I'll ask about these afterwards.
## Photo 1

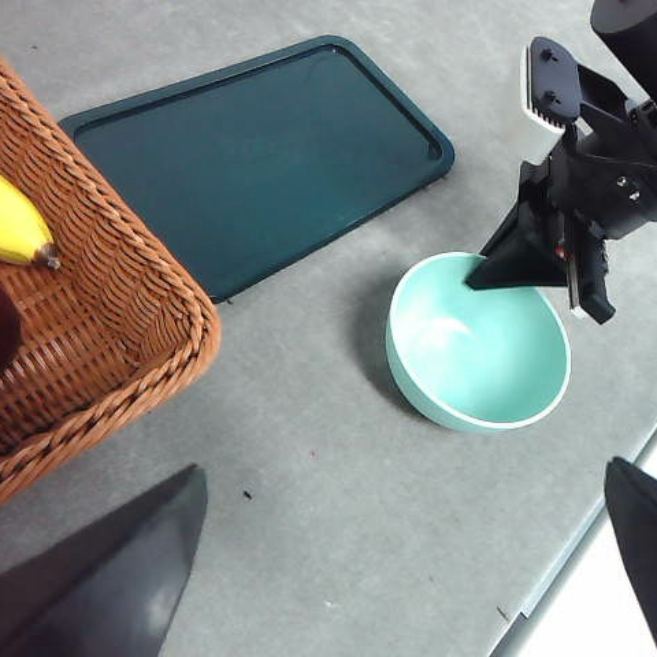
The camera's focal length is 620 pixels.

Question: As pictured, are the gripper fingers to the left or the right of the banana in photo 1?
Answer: right

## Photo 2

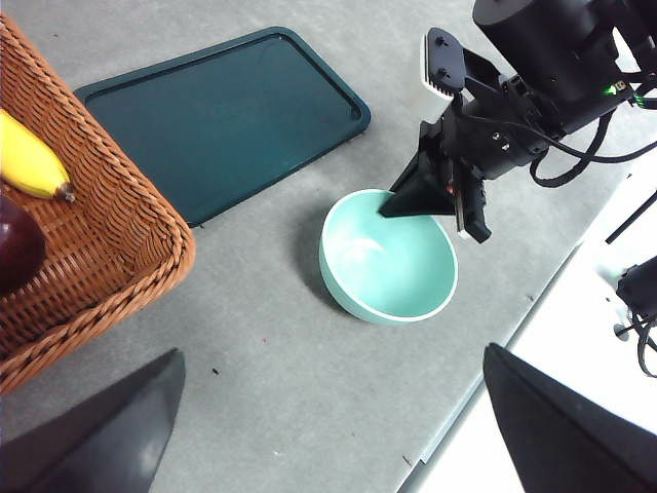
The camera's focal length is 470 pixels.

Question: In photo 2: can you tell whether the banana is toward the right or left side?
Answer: left

